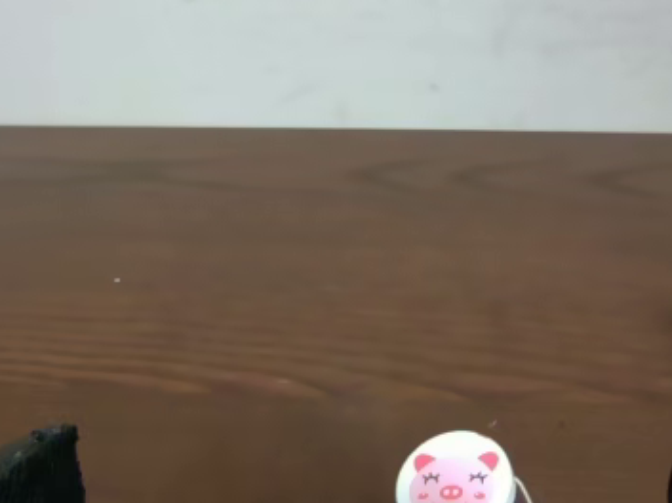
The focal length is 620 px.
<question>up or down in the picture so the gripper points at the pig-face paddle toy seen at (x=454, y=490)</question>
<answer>Down</answer>
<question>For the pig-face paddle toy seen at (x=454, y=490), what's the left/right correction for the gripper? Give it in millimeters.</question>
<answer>35 millimeters to the right</answer>
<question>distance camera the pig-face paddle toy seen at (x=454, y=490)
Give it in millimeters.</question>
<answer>251 millimeters</answer>
